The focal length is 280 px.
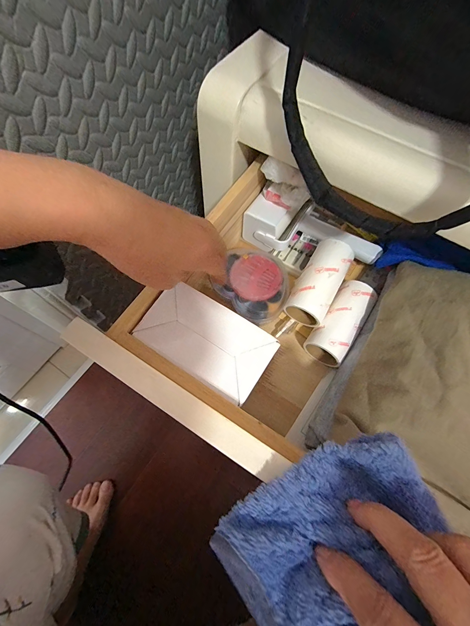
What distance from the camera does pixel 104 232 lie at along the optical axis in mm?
154

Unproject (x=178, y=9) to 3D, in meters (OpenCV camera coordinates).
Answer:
(-0.065, -0.350, 0.323)

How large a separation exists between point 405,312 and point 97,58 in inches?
15.68

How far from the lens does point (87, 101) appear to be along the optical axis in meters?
0.289

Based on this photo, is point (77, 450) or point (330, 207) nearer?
point (330, 207)

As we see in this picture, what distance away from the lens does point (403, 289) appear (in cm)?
30.1

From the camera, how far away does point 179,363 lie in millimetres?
253

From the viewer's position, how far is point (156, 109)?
370 mm

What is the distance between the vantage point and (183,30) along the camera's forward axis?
1.126 feet

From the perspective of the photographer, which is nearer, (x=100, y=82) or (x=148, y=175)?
(x=100, y=82)

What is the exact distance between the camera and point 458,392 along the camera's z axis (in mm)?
234

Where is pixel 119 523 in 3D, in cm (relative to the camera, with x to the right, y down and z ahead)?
(-22.0, 40.2, 53.4)

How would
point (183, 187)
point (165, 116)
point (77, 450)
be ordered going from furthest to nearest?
point (77, 450)
point (183, 187)
point (165, 116)

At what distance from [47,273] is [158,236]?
87 mm

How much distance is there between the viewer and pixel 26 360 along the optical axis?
23.22 inches

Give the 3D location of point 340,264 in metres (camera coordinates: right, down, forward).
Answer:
(0.123, -0.057, 0.325)

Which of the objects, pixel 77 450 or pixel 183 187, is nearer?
pixel 183 187

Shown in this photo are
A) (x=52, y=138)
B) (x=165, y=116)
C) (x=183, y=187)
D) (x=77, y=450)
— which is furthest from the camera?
(x=77, y=450)

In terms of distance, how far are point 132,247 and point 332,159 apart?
0.212 metres

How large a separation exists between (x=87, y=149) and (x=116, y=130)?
0.148ft

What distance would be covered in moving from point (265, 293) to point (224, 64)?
0.787 feet

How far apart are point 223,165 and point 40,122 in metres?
0.184

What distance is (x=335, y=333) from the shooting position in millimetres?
313
